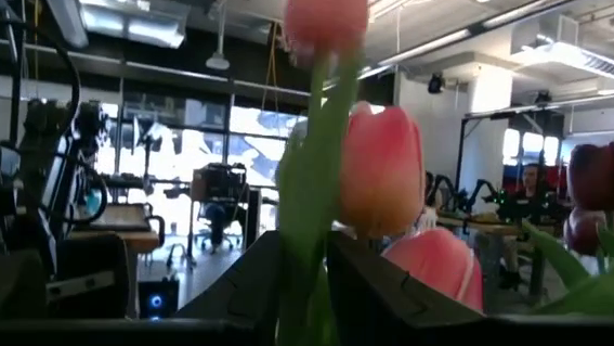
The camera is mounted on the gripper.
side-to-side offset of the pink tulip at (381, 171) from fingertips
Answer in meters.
0.024 right
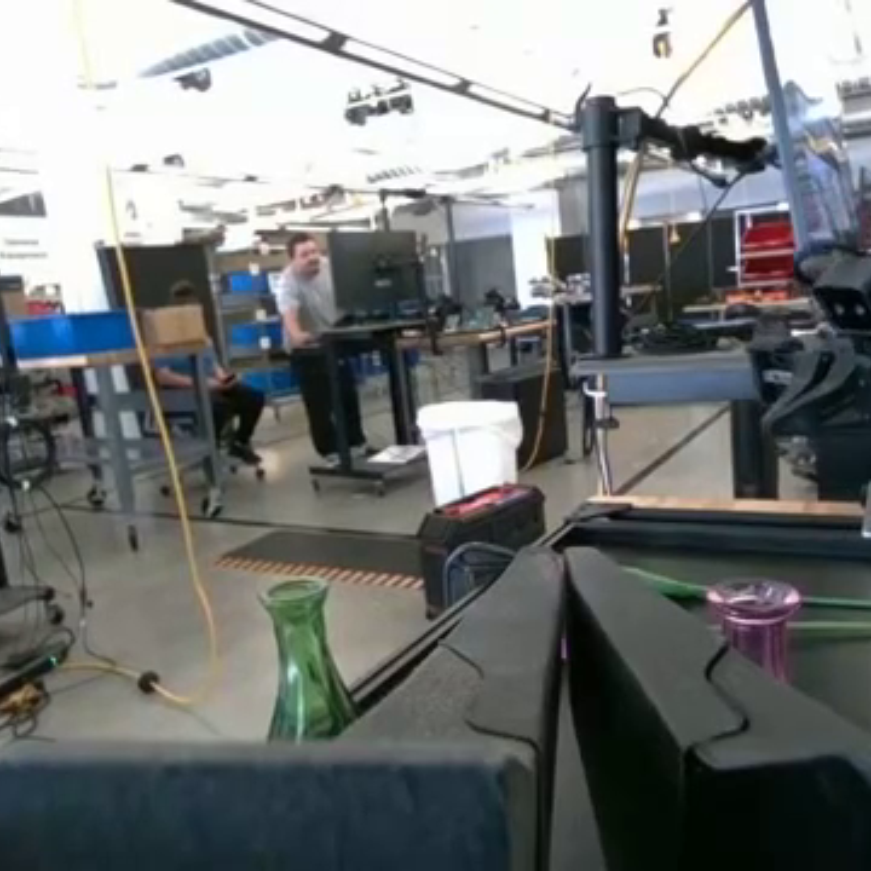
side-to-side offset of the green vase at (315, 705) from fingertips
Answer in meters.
0.101 left
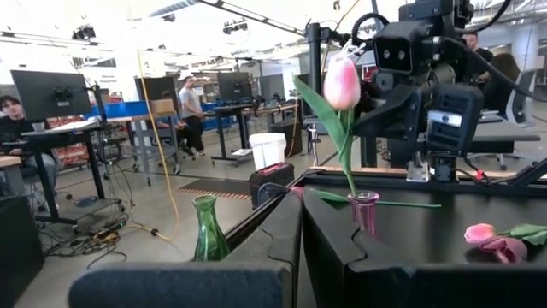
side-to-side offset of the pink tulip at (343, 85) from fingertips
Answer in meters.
0.056 right
